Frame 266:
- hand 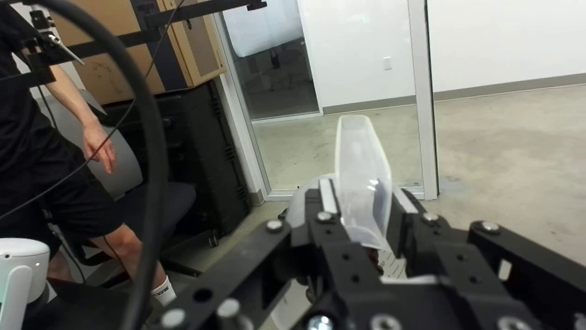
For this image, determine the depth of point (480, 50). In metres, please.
3.25

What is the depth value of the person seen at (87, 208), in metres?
1.19

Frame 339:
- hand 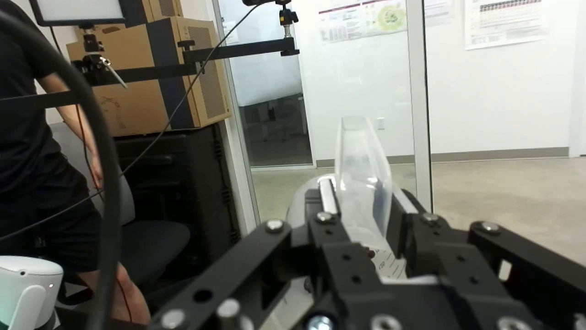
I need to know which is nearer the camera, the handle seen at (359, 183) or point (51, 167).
handle seen at (359, 183)

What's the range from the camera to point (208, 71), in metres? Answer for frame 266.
1.97

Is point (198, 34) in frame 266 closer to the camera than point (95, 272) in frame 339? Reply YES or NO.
NO

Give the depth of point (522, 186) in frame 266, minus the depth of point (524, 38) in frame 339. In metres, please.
-1.13

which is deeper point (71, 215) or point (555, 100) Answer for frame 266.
point (555, 100)

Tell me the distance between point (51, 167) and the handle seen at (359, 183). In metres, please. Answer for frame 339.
1.22

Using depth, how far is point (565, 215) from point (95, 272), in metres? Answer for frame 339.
2.77

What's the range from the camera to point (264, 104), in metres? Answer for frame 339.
3.96

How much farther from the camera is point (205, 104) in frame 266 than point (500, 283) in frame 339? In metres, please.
1.94

